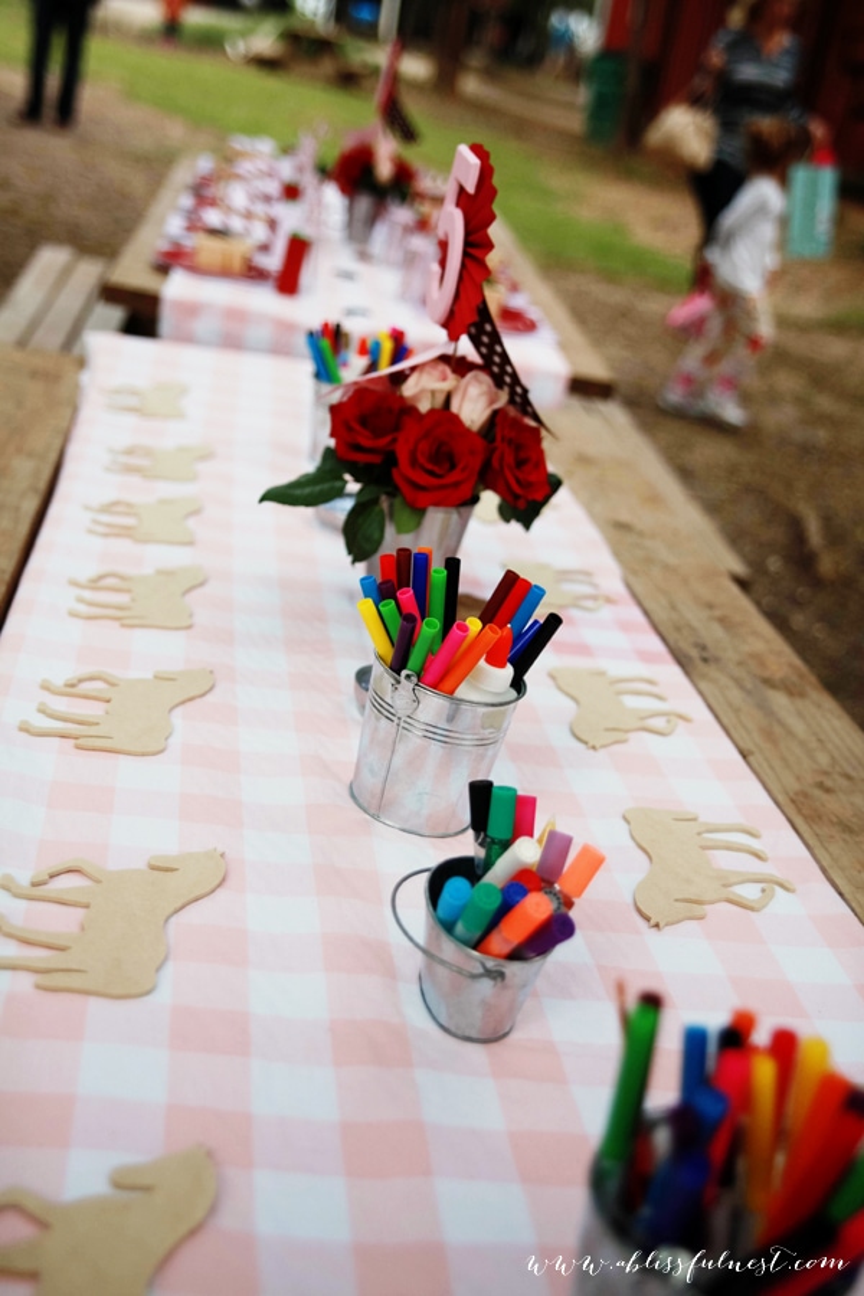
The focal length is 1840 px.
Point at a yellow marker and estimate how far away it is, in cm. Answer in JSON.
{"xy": [761, 1132], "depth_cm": 69.6}
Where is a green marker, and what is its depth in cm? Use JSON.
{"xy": [628, 1095], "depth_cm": 69.9}
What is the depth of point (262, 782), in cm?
104.1
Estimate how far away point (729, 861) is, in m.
1.067
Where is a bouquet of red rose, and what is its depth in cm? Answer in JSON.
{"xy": [425, 452], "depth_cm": 114.9}
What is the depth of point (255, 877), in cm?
96.3
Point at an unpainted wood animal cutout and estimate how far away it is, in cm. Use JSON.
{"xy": [123, 710], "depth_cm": 107.7}
